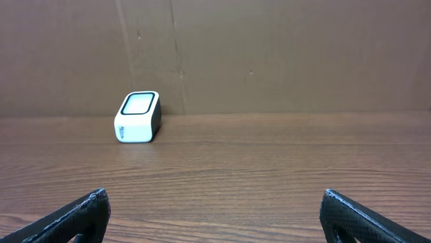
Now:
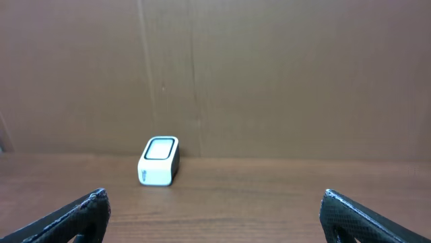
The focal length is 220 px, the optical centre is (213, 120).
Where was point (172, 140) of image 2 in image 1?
[152, 94]
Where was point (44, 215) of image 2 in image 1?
[8, 177]
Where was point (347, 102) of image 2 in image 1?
[342, 47]
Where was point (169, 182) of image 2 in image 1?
[150, 138]
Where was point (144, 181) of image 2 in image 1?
[122, 138]
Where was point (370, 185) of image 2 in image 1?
[363, 132]
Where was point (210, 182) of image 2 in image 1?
[195, 137]
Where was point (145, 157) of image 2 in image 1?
[122, 113]
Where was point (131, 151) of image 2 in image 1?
[107, 112]
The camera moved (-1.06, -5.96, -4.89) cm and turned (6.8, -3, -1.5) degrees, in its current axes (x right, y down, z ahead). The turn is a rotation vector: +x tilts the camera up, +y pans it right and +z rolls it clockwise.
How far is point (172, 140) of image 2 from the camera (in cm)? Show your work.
Same point in image 1: (152, 94)
Lens distortion: small
Without the rotation = (152, 94) rotated by (-6.8, 3, 1.5) degrees = (165, 119)
Parallax in y = 119 - 140 = -21 px
Pixels from centre = 119 - 120 = -1 px
Depth = (focal length × move down - pixels from centre × move ahead) / parallax = (220 × (-5.96) - (-1) × (-4.89)) / (-21) = (-1311.2 - 4.89) / (-21) = -1316.09 / (-21) = 62.7 cm
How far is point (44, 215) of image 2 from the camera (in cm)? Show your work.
Same point in image 1: (8, 177)
Lens distortion: small
Without the rotation = (8, 177) rotated by (-6.8, 3, 1.5) degrees = (20, 197)
Parallax in x = 20 - 44 = -24 px
Pixels from centre = 20 - 213 = -193 px
Depth = (focal length × move right - pixels from centre × move ahead) / parallax = (220 × (-1.06) - (-193) × (-4.89)) / (-24) = (-233.2 - 943.77) / (-24) = -1176.97 / (-24) = 49.0 cm
